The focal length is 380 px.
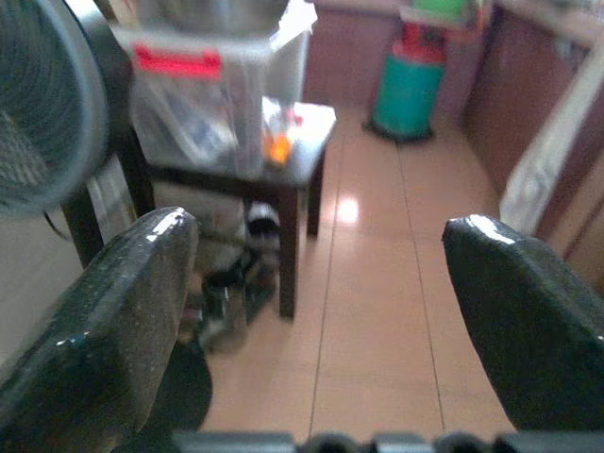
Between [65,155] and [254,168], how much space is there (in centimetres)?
38.8

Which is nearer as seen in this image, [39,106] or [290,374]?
[39,106]

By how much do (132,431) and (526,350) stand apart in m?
0.074

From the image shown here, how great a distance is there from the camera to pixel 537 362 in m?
0.068

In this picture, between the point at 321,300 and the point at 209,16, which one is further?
the point at 321,300

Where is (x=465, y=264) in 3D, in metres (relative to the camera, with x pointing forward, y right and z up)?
(0.090, 0.038, -0.010)

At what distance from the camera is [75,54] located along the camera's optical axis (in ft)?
1.130

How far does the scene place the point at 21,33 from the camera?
0.351 meters

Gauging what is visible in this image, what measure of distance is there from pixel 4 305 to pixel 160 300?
0.791m

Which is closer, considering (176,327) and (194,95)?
(176,327)

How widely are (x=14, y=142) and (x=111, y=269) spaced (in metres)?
0.428

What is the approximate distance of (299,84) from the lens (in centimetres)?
94.5

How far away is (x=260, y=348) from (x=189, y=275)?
2.935ft

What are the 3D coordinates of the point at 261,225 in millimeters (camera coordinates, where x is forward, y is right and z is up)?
(1018, -107, -7)

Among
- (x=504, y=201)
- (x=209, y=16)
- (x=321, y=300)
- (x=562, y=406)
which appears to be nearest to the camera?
(x=562, y=406)

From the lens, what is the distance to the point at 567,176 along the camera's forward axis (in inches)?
43.12

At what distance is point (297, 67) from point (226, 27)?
0.969 ft

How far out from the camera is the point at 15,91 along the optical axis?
37.5 centimetres

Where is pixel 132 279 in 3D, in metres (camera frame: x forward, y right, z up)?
(0.065, -0.029, -0.010)

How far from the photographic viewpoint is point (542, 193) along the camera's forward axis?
1169 millimetres

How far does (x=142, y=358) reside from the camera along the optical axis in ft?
0.228

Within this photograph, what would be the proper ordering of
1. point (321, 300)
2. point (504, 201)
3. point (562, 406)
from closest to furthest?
1. point (562, 406)
2. point (321, 300)
3. point (504, 201)

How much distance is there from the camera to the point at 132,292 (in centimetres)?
6.5
